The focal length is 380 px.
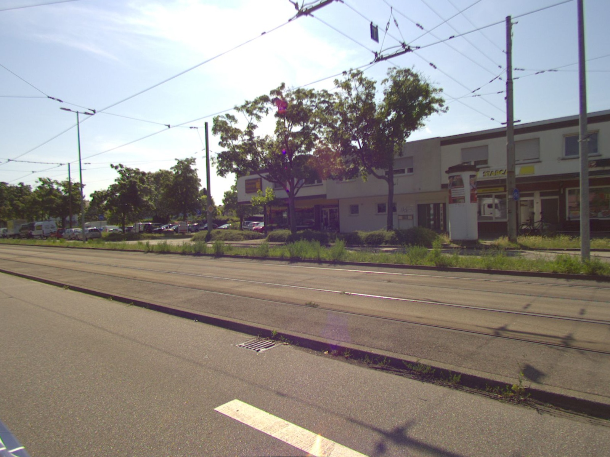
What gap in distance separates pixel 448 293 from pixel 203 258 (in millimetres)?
11599

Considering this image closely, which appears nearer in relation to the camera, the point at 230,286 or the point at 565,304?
the point at 565,304

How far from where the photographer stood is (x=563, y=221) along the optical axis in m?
25.2

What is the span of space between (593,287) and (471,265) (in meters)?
2.85

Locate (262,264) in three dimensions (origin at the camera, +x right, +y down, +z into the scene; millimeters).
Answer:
(-1563, 1278, 13887)

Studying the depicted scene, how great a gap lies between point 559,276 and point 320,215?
2913cm

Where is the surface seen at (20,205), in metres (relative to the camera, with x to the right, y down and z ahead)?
(-48.84, -3.86, 63.07)

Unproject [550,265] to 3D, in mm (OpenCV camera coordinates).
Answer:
(5901, 858, 9467)

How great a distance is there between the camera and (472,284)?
27.7 feet

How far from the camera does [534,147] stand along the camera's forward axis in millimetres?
24382

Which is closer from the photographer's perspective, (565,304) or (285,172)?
(565,304)

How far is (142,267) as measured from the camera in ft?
45.9

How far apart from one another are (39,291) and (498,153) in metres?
26.0

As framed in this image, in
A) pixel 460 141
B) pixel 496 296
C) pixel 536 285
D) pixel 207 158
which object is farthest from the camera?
pixel 207 158

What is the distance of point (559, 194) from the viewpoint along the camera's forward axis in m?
25.9

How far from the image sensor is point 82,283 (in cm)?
1024

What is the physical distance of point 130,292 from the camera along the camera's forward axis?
865cm

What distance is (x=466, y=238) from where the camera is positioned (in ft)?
66.5

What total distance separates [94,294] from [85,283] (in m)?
1.82

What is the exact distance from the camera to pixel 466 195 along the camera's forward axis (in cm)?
2022

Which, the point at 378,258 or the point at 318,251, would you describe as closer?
the point at 378,258

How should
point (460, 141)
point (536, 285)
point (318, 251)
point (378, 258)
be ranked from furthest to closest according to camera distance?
point (460, 141), point (318, 251), point (378, 258), point (536, 285)

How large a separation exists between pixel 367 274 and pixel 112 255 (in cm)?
1633
